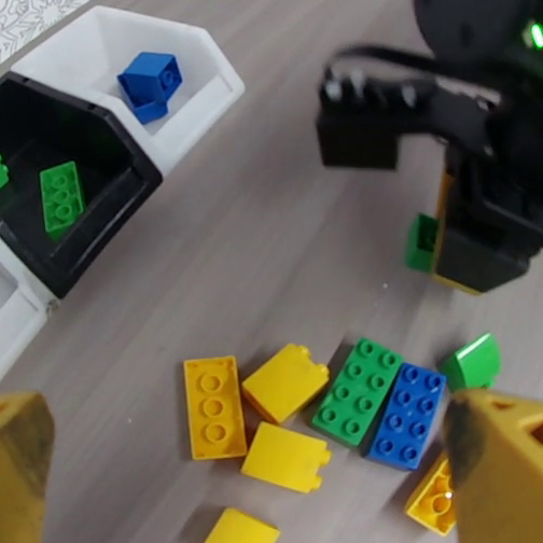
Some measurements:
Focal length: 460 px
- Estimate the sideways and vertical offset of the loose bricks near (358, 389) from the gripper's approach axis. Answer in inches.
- You'd move 2.8 inches to the right and 4.9 inches down.
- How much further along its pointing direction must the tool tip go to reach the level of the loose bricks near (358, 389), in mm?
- I'd say 109 millimeters.
